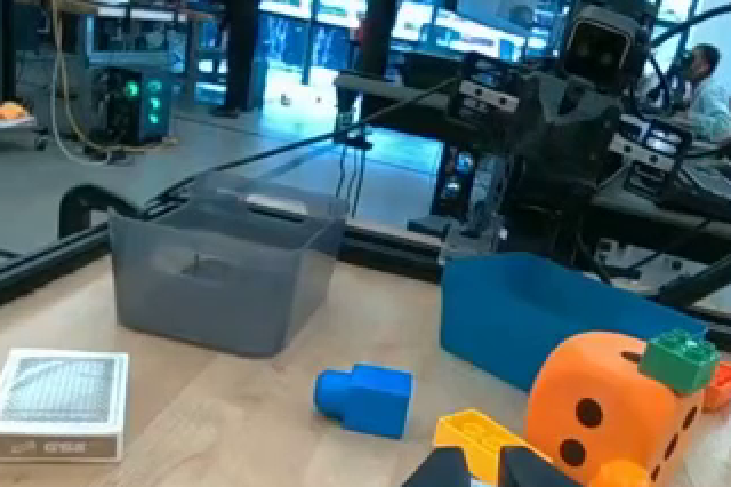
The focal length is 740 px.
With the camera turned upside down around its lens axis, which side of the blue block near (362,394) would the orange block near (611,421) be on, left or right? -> Left
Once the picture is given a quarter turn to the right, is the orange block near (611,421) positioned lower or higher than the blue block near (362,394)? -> Lower
